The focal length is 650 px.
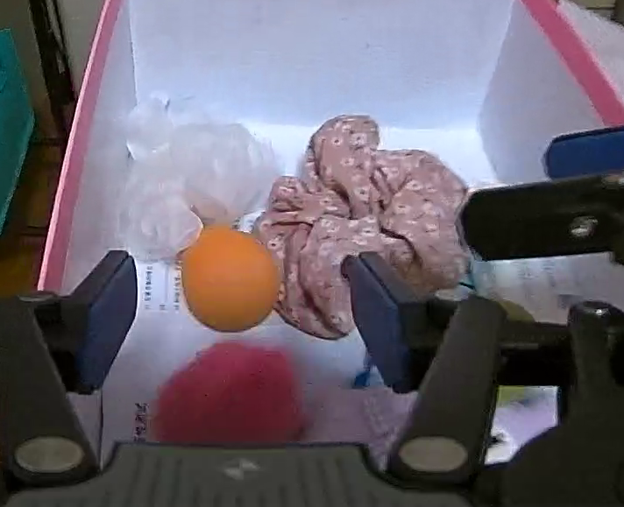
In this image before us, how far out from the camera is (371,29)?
313 millimetres

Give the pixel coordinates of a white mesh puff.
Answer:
(195, 169)

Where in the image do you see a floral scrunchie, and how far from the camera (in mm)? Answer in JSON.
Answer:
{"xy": [362, 213], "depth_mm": 271}

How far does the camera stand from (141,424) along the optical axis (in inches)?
9.64

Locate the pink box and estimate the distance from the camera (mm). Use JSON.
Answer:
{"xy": [90, 134], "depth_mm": 216}

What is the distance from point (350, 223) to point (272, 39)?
113mm

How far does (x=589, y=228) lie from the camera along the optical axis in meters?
0.132

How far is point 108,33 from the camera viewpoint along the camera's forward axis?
24.3 cm

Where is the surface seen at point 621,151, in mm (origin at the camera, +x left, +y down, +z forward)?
(-104, -29, 200)

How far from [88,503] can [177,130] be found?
0.243 meters

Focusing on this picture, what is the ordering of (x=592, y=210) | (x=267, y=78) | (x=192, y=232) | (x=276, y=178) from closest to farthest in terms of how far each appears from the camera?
(x=592, y=210) → (x=192, y=232) → (x=276, y=178) → (x=267, y=78)

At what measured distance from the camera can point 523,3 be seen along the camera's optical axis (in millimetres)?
299

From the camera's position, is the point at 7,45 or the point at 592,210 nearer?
the point at 592,210

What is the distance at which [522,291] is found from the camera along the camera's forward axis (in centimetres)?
27.0

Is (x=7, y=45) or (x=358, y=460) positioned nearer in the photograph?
(x=358, y=460)

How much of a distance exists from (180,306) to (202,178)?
0.057 meters

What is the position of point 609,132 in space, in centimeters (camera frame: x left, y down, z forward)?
(-10.2, -3.6, 20.4)

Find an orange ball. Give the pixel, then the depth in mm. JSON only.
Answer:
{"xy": [230, 278], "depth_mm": 261}

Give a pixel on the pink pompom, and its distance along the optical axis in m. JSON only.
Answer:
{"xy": [230, 397], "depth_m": 0.253}

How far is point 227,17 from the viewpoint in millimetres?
300

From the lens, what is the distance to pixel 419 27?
0.314m

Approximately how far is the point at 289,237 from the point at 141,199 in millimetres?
65
